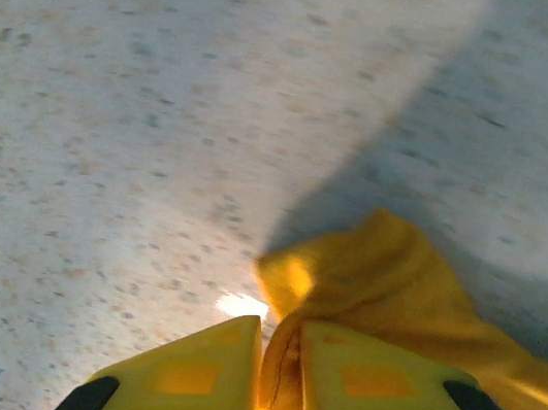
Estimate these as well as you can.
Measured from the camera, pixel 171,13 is 100 millimetres away.
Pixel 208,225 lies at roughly 114 millimetres from the camera.
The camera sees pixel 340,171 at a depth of 100 millimetres.
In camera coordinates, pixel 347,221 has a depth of 103 millimetres.
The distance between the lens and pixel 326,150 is 99 millimetres.
